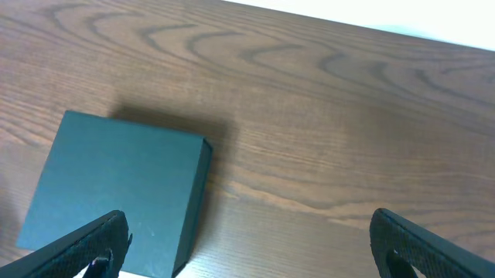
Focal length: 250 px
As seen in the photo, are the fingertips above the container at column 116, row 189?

No.

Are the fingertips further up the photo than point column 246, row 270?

Yes.

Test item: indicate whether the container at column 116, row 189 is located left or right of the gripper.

Easy: left.

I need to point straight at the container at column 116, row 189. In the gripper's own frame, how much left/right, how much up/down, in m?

The gripper should go 0.165 metres left and 0.120 metres down.

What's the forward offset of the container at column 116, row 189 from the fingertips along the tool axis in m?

That'd be 0.188 metres.

